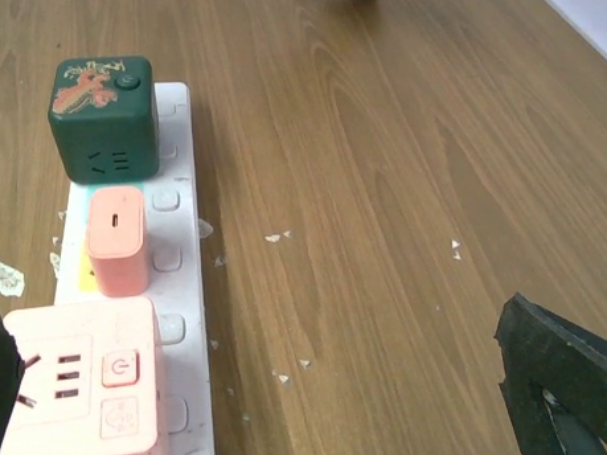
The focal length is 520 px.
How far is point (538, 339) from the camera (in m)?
0.080
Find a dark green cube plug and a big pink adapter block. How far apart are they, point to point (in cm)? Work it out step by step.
Dark green cube plug: pixel (102, 111), depth ≈ 28.4 cm
Big pink adapter block: pixel (90, 409), depth ≈ 18.1 cm
Difference across the image ≈ 11.7 cm
Depth difference = 28.4 − 18.1 = 10.3 cm
Total distance = √(difference across the image² + depth difference²) = √(11.7² + 10.3²) = 15.6 cm
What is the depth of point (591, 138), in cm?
43.3
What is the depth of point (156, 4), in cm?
52.1
